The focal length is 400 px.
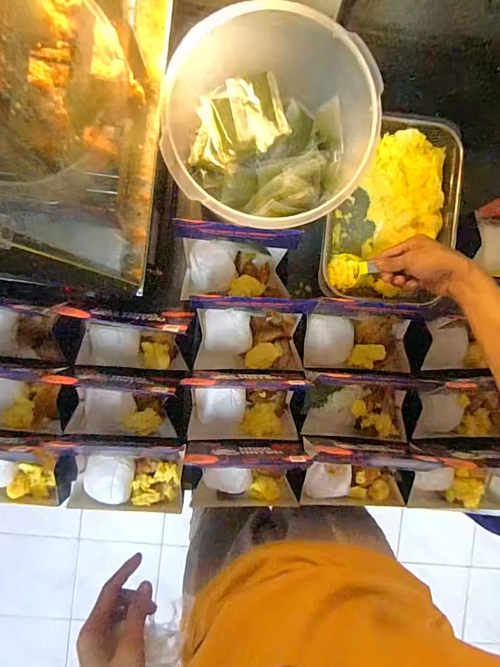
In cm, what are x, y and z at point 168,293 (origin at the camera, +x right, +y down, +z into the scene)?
(-14.0, -6.8, 68.8)

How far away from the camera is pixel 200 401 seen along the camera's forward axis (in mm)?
643

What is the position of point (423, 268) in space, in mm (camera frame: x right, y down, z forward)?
(232, -87, 533)

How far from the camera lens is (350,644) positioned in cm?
32.7

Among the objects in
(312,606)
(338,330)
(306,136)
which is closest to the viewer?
(312,606)

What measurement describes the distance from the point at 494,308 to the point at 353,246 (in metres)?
0.27

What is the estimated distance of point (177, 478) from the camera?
2.155ft

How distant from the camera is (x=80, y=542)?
1506 millimetres

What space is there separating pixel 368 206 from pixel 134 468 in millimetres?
589

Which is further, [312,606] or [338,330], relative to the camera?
[338,330]

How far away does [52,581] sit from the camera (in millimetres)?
1640

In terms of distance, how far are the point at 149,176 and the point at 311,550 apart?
558 mm

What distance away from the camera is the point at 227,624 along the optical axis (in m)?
0.38

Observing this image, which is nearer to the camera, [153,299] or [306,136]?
[306,136]

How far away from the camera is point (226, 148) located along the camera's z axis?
1.801 ft

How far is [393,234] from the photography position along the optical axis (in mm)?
668

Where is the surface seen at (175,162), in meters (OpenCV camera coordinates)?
(-0.086, -0.196, 0.457)

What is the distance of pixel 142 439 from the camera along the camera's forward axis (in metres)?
0.65

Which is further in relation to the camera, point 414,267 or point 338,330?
point 338,330

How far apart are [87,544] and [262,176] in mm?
1550

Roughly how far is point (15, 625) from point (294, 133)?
79.50 inches

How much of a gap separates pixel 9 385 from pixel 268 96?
22.80 inches

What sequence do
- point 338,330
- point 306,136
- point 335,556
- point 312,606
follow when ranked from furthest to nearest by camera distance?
point 338,330 > point 306,136 > point 335,556 > point 312,606
